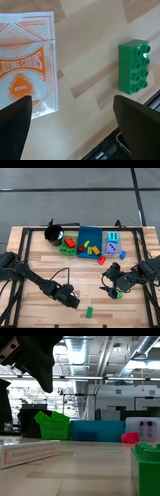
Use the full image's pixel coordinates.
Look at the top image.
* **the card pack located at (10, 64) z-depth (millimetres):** 118
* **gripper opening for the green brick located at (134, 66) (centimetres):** 4
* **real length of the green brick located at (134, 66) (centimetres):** 7
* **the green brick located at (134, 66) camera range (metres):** 0.19
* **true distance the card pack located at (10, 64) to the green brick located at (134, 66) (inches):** 6
